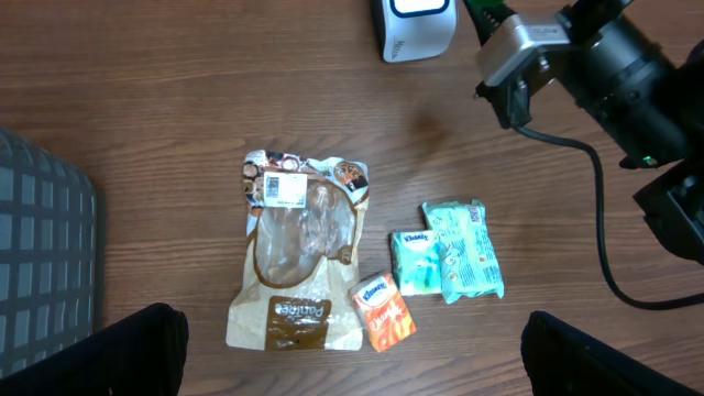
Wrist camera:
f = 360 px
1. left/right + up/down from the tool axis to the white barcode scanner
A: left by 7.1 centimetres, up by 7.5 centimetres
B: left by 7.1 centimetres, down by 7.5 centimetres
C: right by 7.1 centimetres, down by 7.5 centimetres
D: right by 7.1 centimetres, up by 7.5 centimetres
D
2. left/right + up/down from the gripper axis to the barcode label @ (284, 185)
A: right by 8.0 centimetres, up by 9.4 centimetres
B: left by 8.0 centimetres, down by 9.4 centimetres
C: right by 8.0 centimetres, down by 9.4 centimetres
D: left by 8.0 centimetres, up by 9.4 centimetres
B
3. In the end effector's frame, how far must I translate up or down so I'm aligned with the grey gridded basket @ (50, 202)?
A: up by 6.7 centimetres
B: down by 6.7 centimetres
B
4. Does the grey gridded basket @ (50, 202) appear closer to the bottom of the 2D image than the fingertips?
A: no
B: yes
A
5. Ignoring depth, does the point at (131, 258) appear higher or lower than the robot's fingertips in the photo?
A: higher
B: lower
A
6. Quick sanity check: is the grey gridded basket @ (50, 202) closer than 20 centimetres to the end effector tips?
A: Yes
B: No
B
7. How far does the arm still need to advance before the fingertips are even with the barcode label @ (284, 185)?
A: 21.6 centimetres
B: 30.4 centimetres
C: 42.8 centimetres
B
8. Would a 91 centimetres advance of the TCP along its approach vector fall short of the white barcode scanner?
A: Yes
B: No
B
